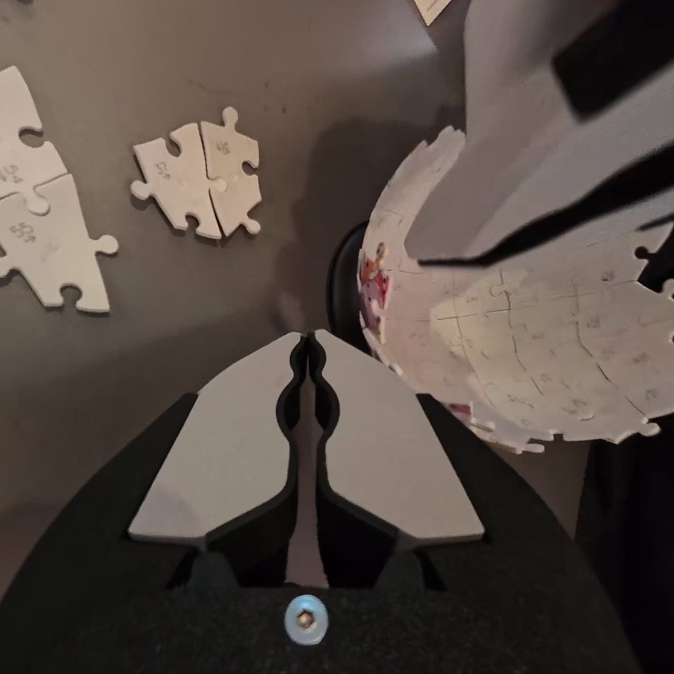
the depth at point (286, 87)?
I'd say 6.5 inches.
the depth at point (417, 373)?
I'd say 5.9 inches.
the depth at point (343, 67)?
I'd say 7.5 inches.
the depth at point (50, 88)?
I'd say 4.3 inches.
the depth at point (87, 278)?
I'd say 4.3 inches.
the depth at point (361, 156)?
I'd say 7.6 inches.
